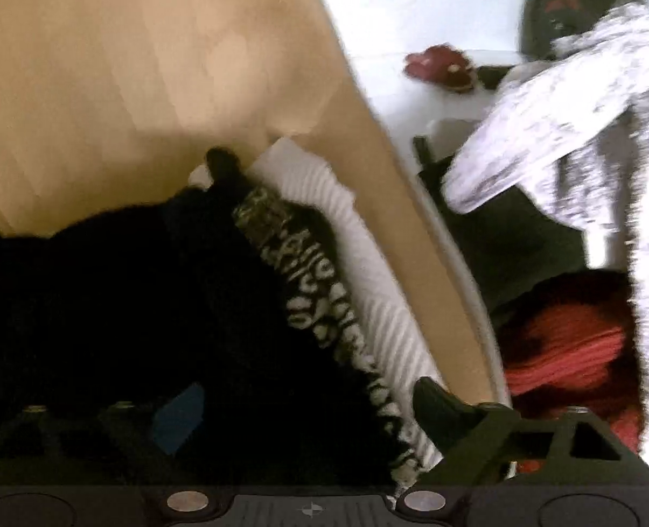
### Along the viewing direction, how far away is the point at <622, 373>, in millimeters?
~176 mm

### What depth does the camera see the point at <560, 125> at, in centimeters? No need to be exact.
~22 cm

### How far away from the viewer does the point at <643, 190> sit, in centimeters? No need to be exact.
~18 cm

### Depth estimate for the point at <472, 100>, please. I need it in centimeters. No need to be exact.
~122 cm

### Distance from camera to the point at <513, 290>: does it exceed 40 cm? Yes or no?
No

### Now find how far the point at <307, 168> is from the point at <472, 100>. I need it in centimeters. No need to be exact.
~119 cm

